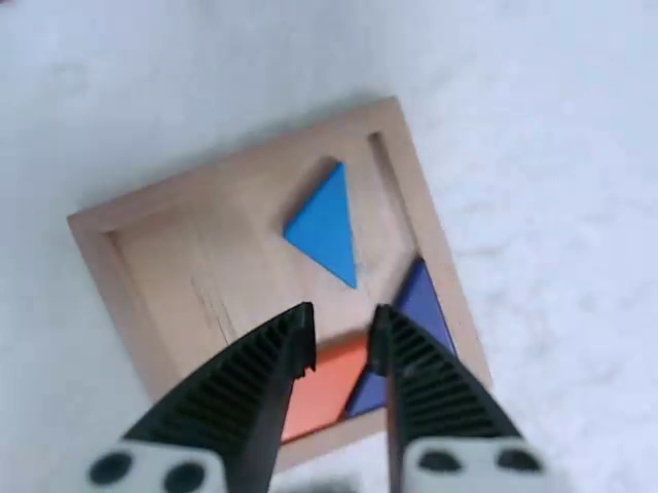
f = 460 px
1. Tell me whether the square pale-wood tray seen at (x=93, y=257) is closer to the camera than the surface at (x=131, y=459).
[a] No [b] Yes
a
2. I'd like to know the distance between the square pale-wood tray seen at (x=93, y=257) and the light blue triangle seen at (x=327, y=226).
[a] 25.3 cm [b] 14.1 cm [c] 7.9 cm [d] 4.4 cm
c
3. Give the depth of the light blue triangle seen at (x=327, y=226) relative to the camera.
[a] 28.1 cm [b] 16.2 cm
b
4. Give me the direct distance from the surface at (x=541, y=28) to the surface at (x=450, y=393).
[a] 9.7 cm [b] 14.0 cm [c] 20.1 cm [d] 6.7 cm
b
